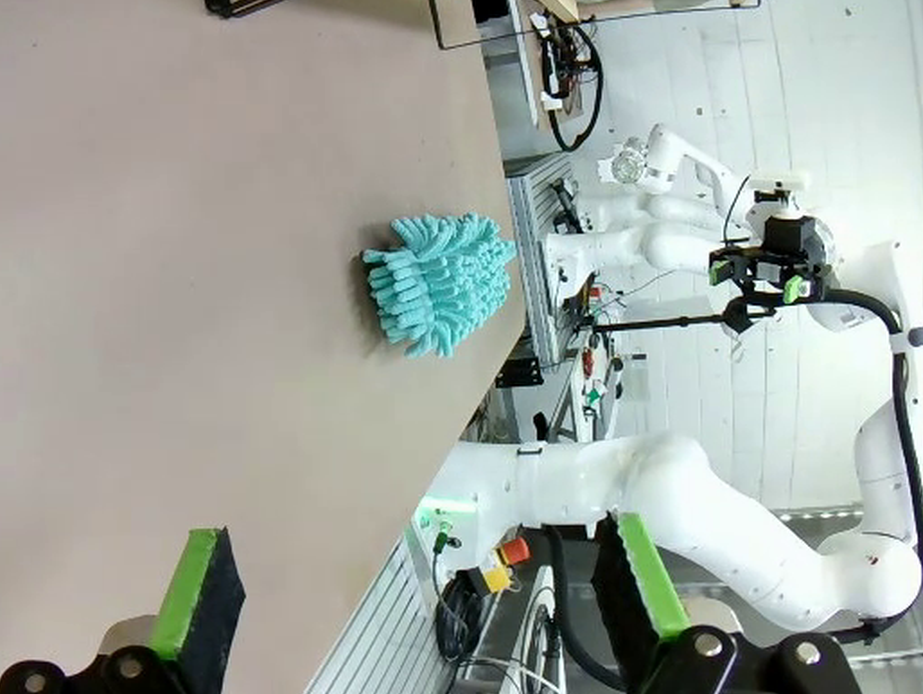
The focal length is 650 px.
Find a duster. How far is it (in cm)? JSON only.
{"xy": [437, 284], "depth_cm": 49.0}
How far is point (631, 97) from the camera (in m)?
3.03
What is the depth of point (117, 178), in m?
0.27
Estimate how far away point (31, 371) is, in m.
0.22
